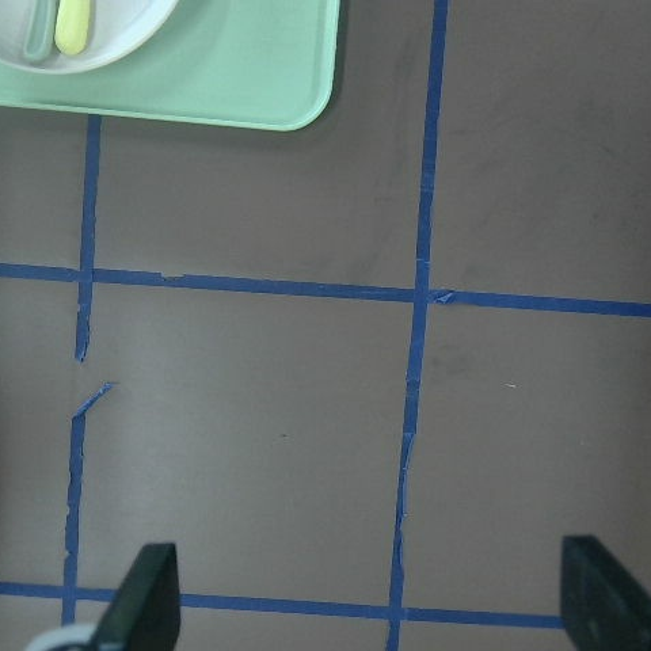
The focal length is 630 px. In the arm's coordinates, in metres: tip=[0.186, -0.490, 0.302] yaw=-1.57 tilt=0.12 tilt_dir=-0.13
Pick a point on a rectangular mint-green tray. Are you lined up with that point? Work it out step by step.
Rectangular mint-green tray: at (229, 61)
Where the gripper would land: (333, 412)
Gap right in the picture ≈ -0.068 m
Gap up in the picture ≈ 0.253 m
Picture right, in the arm's axes = (cos(yaw), sin(yaw)) = (cos(-1.57), sin(-1.57)) = (0.001, -1.000)
Picture up, in the arm's axes = (-sin(yaw), cos(yaw)) = (1.000, 0.001)
Move = gap right × picture right + gap up × picture up = -0.068 × (0.001, -1.000) + 0.253 × (1.000, 0.001) = (0.253, 0.068) m
Target = tip + move = (0.186, -0.490) + (0.253, 0.068) = (0.439, -0.422) m
Length of the move = √(0.253² + 0.068²) = 0.262 m
Lined up (within 0.02 m)? 0.262 ≥ 0.02, so no
